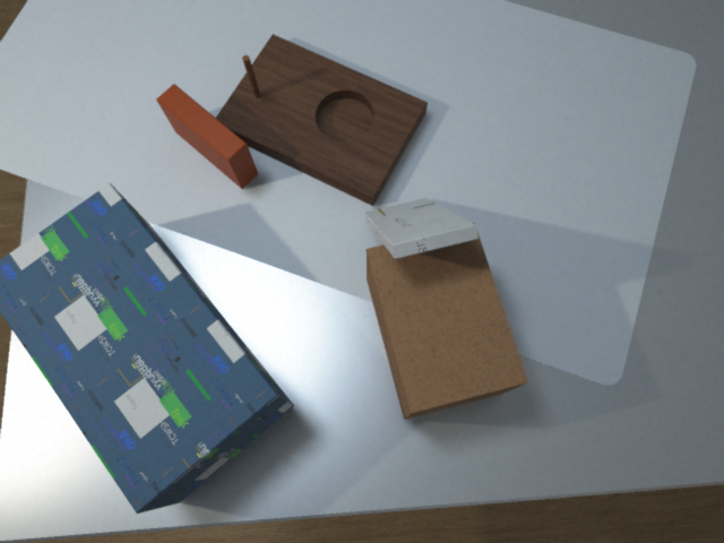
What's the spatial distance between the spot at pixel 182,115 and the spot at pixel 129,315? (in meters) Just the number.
0.150

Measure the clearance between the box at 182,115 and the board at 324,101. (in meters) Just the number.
0.005

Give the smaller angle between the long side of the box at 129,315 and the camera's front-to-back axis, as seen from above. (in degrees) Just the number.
38

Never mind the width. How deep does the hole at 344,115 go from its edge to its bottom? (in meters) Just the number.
0.011

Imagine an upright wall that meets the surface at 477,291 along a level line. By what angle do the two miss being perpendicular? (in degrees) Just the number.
0

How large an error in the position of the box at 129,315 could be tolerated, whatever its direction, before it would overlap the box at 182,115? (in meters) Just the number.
0.065

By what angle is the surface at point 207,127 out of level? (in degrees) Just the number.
0

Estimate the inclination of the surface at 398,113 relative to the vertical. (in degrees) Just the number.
90

